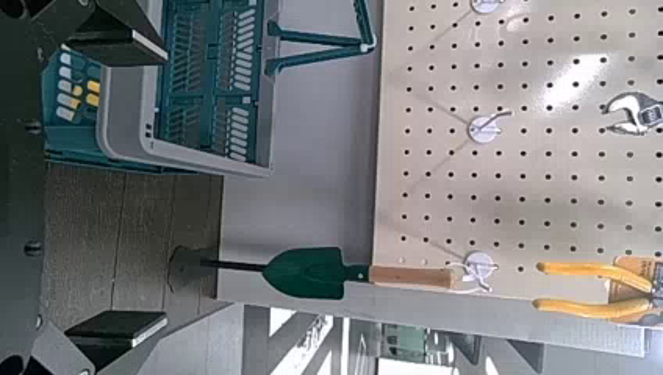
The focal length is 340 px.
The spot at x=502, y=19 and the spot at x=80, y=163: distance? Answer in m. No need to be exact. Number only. 0.51
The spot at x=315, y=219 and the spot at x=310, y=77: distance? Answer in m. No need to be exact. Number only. 0.22
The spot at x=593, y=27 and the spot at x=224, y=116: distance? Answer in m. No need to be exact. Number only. 0.46
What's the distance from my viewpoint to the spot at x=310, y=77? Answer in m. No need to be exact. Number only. 0.53
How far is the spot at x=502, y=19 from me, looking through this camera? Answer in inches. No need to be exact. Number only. 17
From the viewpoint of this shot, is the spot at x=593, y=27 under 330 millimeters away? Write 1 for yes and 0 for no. 0
